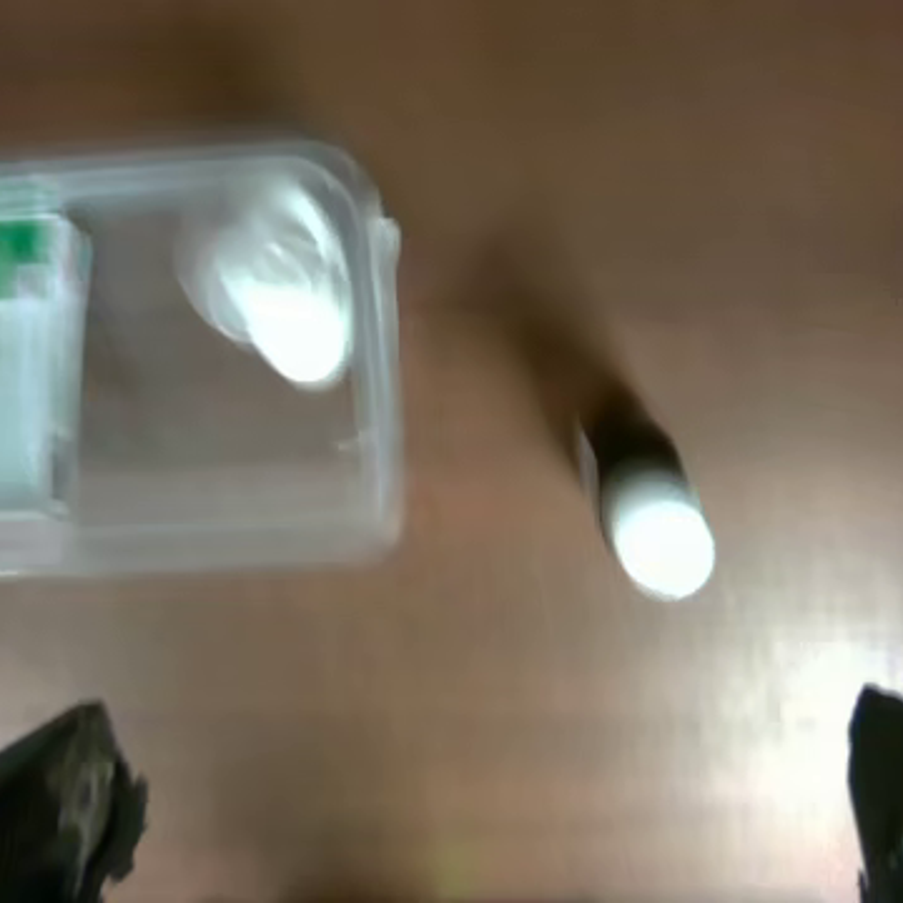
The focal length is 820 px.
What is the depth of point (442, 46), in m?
0.32
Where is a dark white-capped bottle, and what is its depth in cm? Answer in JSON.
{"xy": [640, 510], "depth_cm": 25.3}
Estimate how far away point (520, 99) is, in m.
0.33
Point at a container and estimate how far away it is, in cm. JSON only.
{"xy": [387, 377], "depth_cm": 35.7}
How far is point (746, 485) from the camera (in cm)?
36.0
